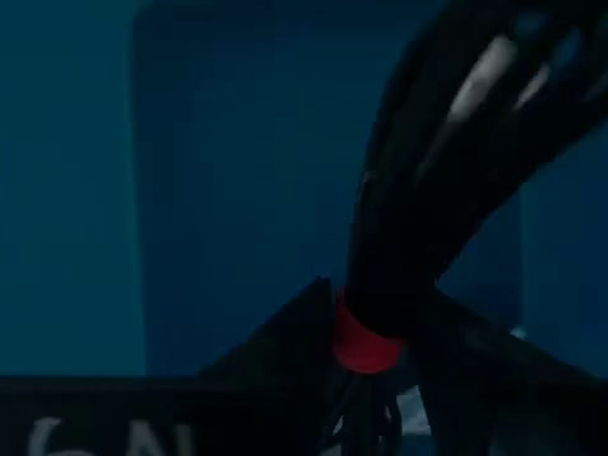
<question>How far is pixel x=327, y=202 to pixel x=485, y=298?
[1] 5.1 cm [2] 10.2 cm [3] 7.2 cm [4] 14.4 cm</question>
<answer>3</answer>
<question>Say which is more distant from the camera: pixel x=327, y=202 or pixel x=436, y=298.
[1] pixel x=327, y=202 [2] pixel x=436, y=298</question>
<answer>1</answer>
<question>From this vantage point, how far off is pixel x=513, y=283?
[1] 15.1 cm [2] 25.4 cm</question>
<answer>1</answer>
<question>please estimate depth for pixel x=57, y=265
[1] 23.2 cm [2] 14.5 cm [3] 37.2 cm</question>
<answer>2</answer>
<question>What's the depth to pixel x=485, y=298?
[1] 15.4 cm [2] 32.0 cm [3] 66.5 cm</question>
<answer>1</answer>
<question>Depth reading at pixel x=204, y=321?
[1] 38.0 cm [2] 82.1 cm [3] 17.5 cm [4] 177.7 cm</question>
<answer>3</answer>
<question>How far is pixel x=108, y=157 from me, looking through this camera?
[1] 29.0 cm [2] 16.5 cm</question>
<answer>2</answer>
